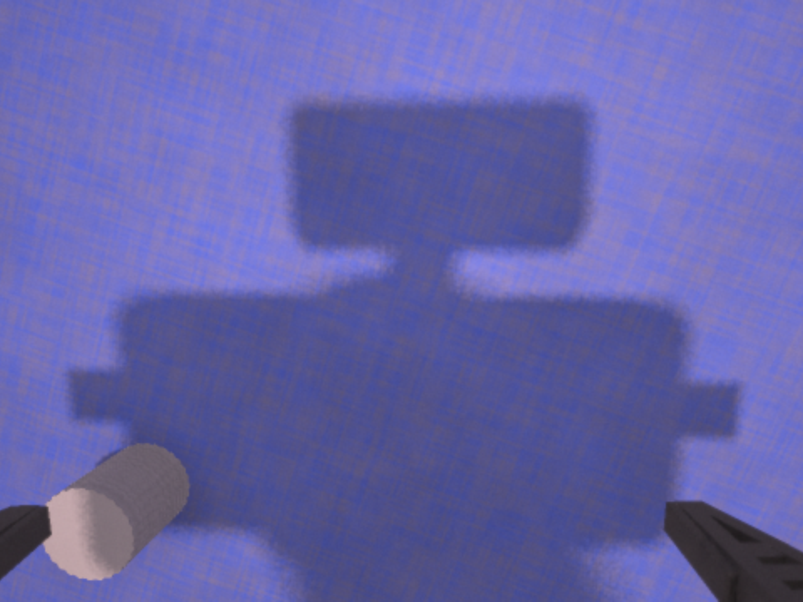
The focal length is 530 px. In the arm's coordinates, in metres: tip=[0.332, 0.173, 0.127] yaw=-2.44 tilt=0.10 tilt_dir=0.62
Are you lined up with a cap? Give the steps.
Cap: pixel (116, 510)
Where the gripper would land: (413, 374)
Offset right in the image ≈ -0.082 m
Offset up in the image ≈ -0.033 m
Image right, in the arm's axes = (cos(yaw), sin(yaw)) = (cos(-2.44), sin(-2.44)) = (-0.764, -0.645)
Image up, in the arm's axes = (-sin(yaw), cos(yaw)) = (0.645, -0.764)
Move = offset right · image right + offset up · image up = -0.082 · (-0.764, -0.645) + (-0.033) · (0.645, -0.764) = (0.041, 0.078) m
Goal = tip + move = (0.332, 0.173) + (0.041, 0.078) = (0.373, 0.251) m
Length of the move = √(0.041² + 0.078²) = 0.088 m
Lined up (within 0.02 m)? 0.088 ≥ 0.02, so no
